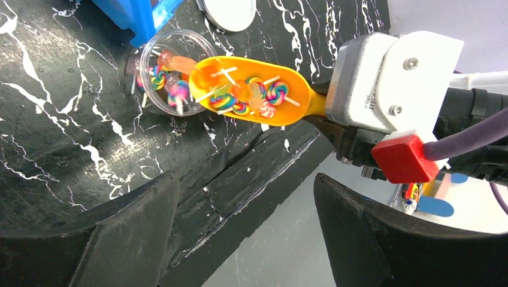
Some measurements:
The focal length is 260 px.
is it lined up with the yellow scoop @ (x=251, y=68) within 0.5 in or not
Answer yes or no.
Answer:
No.
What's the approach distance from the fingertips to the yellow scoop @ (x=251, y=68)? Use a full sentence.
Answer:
The approach-axis offset between the TCP and the yellow scoop @ (x=251, y=68) is 14.3 cm.
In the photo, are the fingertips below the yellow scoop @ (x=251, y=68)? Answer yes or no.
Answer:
Yes.
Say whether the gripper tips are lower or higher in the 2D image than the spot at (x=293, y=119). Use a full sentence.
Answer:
The gripper tips are lower in the 2D image.
